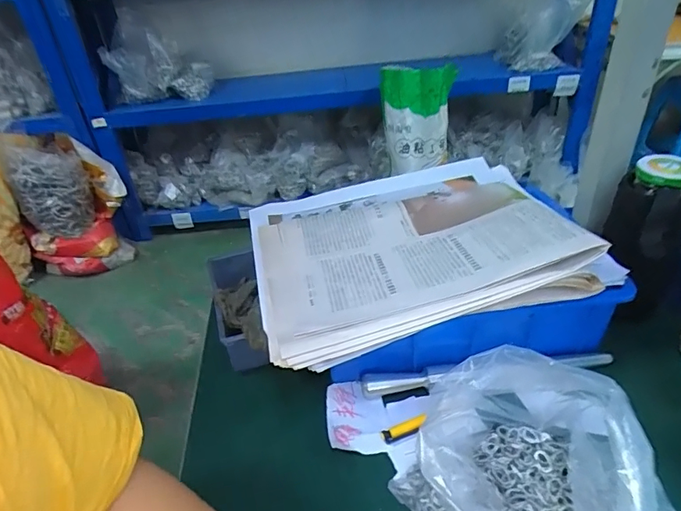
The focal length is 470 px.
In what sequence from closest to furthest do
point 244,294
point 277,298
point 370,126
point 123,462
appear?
point 123,462 < point 277,298 < point 244,294 < point 370,126

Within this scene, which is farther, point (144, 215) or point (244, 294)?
point (144, 215)

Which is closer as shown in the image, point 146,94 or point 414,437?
point 414,437

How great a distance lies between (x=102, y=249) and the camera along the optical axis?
6.856 ft

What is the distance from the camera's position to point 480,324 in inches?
17.19

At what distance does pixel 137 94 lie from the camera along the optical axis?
8.266ft

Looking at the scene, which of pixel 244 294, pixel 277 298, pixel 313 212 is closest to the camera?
pixel 277 298

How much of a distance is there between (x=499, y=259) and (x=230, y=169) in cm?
195.0

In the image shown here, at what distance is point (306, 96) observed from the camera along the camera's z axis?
79.86 inches

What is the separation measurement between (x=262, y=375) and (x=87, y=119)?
7.595ft

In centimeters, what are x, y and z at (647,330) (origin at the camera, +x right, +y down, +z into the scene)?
(32.8, 8.1, 49.9)

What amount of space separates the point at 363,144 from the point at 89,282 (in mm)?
1364

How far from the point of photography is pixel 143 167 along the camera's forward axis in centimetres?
233.3

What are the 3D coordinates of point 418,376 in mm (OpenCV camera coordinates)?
(73, 113, 438)

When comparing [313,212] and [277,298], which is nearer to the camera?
[277,298]

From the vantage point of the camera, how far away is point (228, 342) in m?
0.443

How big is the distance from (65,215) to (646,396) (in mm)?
2225

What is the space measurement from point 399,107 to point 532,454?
1272 millimetres

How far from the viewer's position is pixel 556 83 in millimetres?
1609

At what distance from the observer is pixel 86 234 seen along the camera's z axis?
2038 millimetres

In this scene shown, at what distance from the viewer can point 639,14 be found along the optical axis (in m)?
0.385

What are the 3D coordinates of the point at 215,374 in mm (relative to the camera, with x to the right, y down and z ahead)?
(-125, 119, 467)

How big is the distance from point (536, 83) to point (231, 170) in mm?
1337
